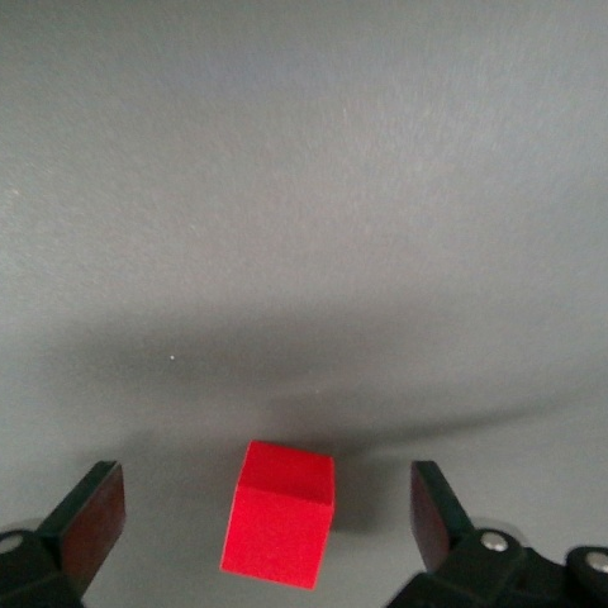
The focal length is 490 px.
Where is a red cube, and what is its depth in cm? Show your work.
Location: (281, 512)
Endpoints: (268, 579), (295, 450)
Apparent span = √((295 - 268)² + (579 - 450)²) = 132 px
Physical span ≈ 4.5 cm
Depth = focal length · physical span / apparent span = 490 · 4.5 / 132 = 16.7 cm
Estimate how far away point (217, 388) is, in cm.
19.0
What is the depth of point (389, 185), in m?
0.175
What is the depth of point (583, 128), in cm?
16.9
